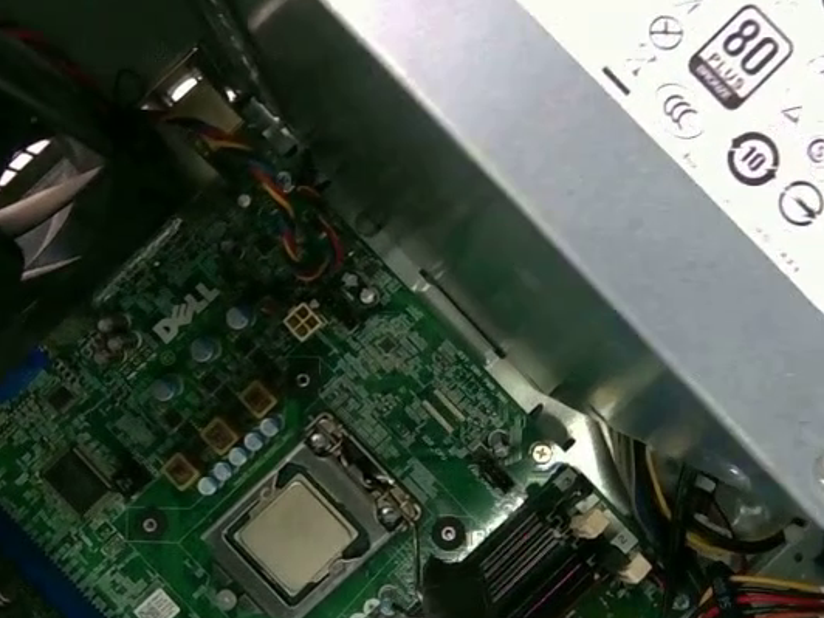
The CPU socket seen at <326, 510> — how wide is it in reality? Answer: 4.5 cm.
